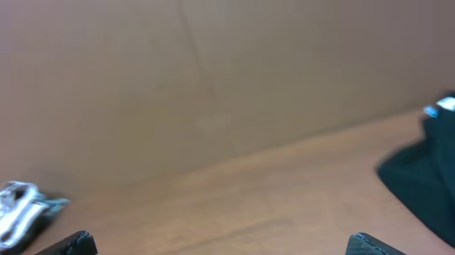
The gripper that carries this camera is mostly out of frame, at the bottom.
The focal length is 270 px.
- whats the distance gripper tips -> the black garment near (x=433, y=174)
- ~38.4 cm
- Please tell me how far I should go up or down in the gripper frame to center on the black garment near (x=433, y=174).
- 10.8 cm down
